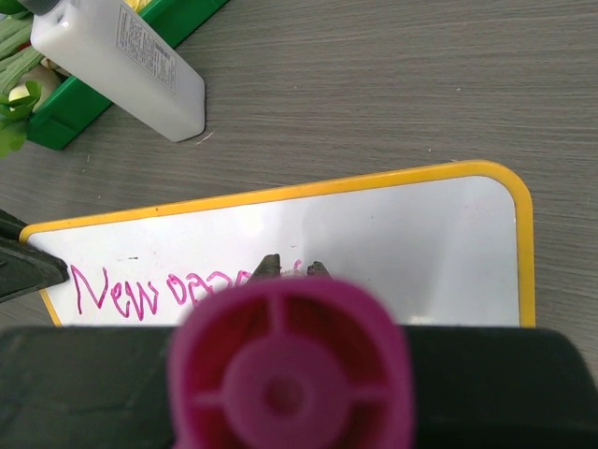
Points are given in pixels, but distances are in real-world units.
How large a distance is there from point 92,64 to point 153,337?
12.58 inches

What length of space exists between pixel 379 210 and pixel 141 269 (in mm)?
143

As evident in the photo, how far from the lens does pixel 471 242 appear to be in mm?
147

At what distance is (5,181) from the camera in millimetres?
535

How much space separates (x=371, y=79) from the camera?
33.4cm

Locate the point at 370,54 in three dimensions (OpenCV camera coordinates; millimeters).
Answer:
(66, -159, 341)

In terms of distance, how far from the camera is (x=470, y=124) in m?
0.29

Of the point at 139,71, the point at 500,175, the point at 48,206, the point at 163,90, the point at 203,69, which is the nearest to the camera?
the point at 500,175

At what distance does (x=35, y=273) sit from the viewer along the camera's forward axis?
231mm

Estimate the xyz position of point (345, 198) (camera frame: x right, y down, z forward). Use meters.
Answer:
(0.019, -0.011, 0.159)

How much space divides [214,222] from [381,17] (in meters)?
0.28

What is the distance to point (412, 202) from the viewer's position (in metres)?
0.15

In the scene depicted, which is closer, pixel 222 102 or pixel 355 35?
pixel 355 35

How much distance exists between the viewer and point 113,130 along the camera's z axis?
46.4cm

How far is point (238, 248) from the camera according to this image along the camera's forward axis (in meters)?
0.18

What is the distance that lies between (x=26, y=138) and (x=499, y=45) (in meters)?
0.53

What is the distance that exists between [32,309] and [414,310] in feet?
1.52

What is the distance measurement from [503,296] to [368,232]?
6.1 centimetres

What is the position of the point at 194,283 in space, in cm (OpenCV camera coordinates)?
(-5.9, 3.3, 20.3)

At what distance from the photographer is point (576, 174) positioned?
25.0 centimetres

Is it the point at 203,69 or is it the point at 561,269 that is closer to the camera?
the point at 561,269

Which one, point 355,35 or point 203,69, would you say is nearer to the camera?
point 355,35

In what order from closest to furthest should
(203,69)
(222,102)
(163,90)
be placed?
1. (163,90)
2. (222,102)
3. (203,69)
